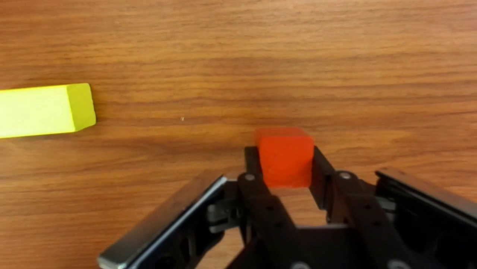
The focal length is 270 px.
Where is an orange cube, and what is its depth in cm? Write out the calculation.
Location: (286, 161)
Endpoints: (259, 157), (313, 157)
Span in pixels = 313 - 259 = 54 px
Physical span ≈ 3.0 cm
Depth = focal length · physical span / span in pixels = 270 · 3.0 / 54 = 15.0 cm
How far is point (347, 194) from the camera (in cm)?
10.7
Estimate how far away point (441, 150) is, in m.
0.208
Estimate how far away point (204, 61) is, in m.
0.189
